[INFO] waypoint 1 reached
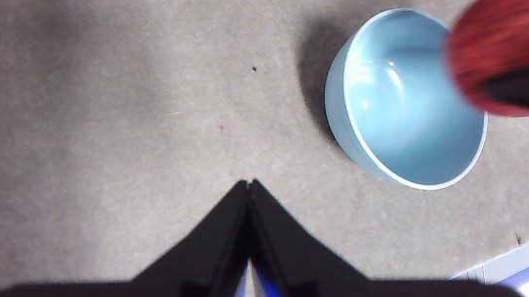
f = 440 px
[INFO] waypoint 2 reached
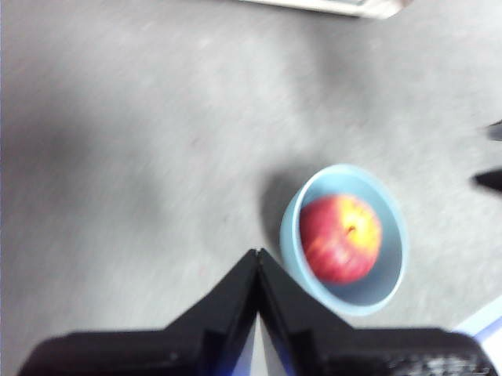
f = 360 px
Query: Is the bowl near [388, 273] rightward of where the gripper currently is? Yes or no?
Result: Yes
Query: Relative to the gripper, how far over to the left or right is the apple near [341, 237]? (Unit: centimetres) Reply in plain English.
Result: It's 6.7 cm to the right.
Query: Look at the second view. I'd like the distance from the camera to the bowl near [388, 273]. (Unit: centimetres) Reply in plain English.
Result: It's roughly 31.5 cm from the lens.
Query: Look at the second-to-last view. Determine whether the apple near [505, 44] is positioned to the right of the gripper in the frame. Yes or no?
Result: Yes
